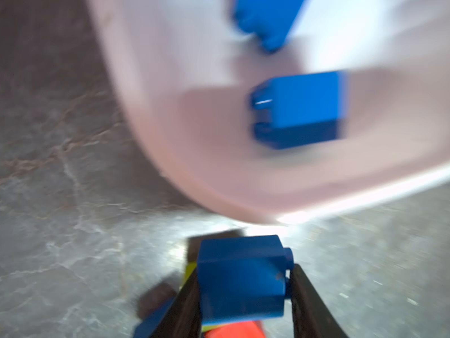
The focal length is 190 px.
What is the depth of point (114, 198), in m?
0.112
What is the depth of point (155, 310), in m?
0.131
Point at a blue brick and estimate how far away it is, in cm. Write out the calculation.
Location: (243, 265)
Opposite edges: (198, 283), (285, 275)
Size in pixels = √((285 − 198)² + (283 − 275)²) = 87 px
True size ≈ 3.8 cm
Depth = focal length × true size / size in pixels = 190 × 3.8 / 87 = 8.3 cm
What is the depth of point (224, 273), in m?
0.081
